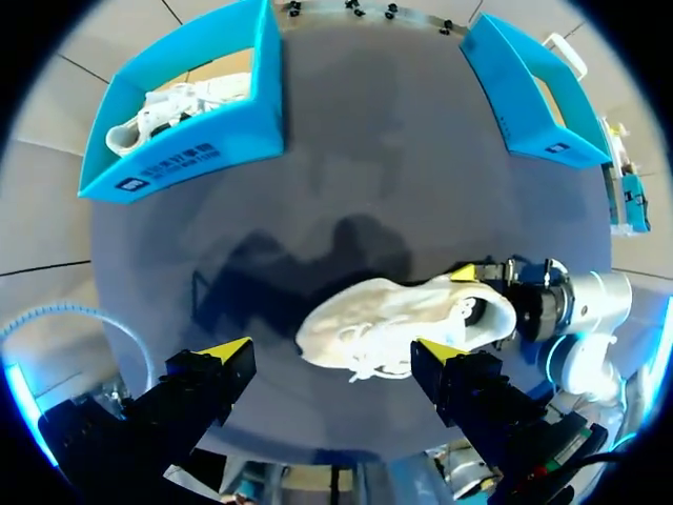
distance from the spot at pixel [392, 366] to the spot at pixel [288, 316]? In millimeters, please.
168 millimeters

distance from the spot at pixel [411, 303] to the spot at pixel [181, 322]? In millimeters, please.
382 millimeters

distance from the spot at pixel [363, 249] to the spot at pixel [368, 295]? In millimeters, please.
66 millimeters

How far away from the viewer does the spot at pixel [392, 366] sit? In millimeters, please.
222 millimeters

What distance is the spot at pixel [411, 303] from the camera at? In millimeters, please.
245 millimeters

